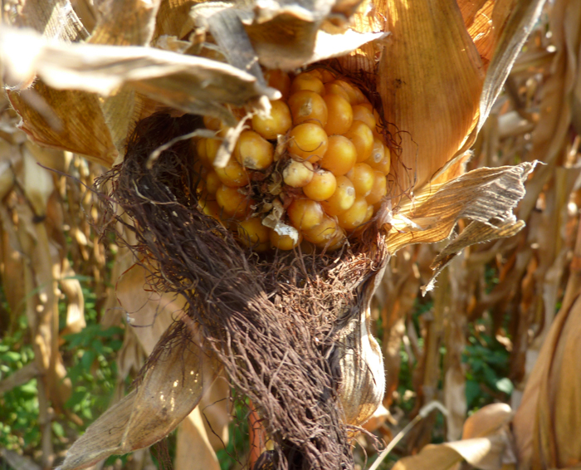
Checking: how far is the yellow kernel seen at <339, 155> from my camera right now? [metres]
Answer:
0.151 m.
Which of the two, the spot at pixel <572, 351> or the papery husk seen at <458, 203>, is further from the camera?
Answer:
The spot at pixel <572, 351>.
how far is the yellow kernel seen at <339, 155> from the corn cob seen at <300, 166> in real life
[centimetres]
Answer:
1.0 cm.
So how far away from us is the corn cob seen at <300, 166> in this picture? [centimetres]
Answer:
14.7 cm.
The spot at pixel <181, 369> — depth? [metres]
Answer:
0.160 m.
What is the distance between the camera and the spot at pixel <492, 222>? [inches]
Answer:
6.1 in.
